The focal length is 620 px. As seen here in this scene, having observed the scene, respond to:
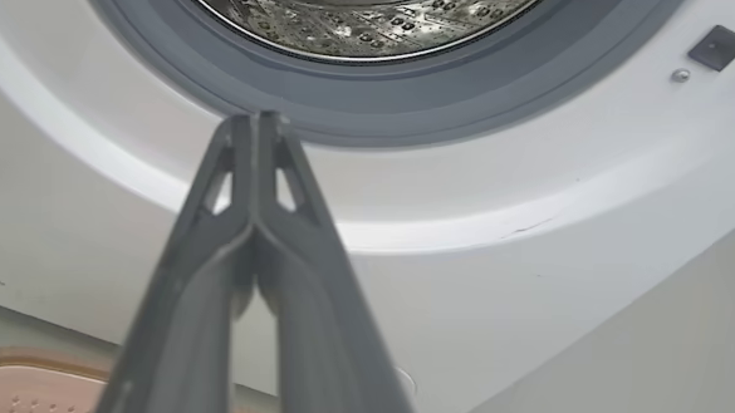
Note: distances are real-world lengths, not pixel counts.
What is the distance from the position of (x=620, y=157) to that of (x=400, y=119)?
13.6cm

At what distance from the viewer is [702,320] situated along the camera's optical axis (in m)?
1.10

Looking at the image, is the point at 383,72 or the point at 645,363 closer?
the point at 383,72

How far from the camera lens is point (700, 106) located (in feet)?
1.24

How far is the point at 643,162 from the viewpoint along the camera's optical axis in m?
0.40

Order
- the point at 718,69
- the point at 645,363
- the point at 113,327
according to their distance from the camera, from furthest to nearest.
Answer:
the point at 645,363, the point at 113,327, the point at 718,69

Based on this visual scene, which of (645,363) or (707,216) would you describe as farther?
(645,363)

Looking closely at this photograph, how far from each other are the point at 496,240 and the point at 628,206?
0.08 m

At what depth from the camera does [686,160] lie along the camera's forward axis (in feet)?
1.28

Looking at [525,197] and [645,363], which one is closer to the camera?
[525,197]

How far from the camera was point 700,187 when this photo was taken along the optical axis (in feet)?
1.32

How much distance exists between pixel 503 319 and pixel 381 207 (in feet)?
0.45

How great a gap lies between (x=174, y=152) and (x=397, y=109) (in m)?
0.15

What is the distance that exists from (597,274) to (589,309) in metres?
0.04

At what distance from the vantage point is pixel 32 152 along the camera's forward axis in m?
0.38

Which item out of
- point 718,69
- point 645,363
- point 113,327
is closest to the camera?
point 718,69

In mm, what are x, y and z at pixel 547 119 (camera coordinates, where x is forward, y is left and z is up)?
(391, -107, 53)

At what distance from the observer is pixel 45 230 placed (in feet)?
1.43

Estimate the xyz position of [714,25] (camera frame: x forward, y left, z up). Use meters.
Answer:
(0.344, -0.182, 0.096)

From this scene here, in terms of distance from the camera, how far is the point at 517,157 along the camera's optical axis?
41.2 centimetres

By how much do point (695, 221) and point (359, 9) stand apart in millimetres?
410

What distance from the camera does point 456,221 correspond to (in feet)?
1.46

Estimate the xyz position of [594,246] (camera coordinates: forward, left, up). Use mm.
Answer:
(440, -145, -24)
